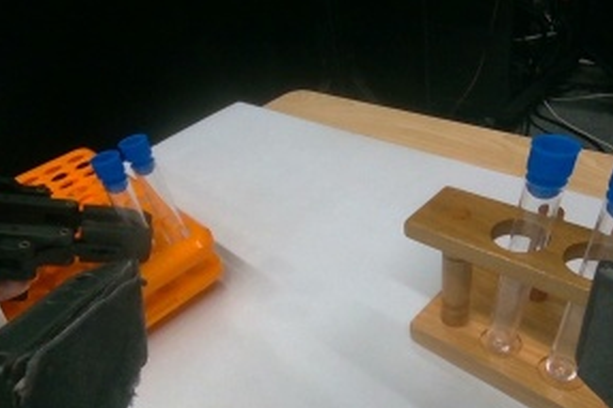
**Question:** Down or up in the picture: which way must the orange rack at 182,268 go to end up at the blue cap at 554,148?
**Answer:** up

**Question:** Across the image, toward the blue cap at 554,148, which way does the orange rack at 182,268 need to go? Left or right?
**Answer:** right

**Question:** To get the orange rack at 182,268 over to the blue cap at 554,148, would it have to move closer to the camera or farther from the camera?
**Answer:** closer

